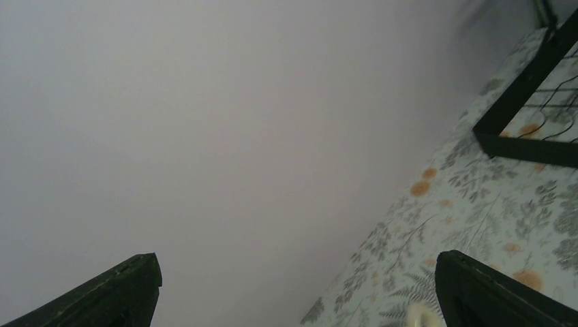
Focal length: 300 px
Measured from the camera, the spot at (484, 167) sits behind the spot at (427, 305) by 4 inches.
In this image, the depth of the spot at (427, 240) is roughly 19 inches.
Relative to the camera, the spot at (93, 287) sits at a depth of 3 inches.
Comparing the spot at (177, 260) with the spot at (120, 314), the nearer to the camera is the spot at (120, 314).
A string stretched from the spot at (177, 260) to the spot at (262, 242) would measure 5 inches.
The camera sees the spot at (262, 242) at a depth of 19 inches.
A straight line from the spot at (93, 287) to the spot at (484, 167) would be 23 inches long.
